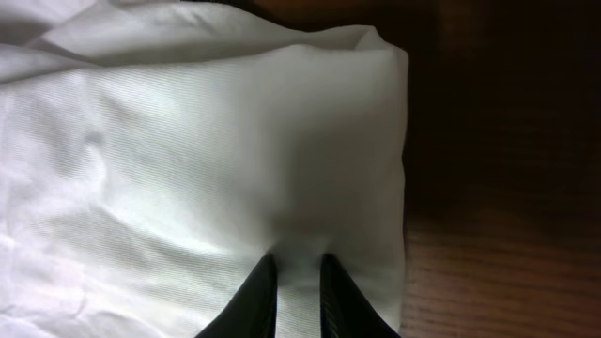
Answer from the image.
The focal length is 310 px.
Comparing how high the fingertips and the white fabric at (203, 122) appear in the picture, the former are lower.
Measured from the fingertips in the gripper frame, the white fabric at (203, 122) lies 0.030 metres to the left, 0.044 metres up and 0.023 metres forward.
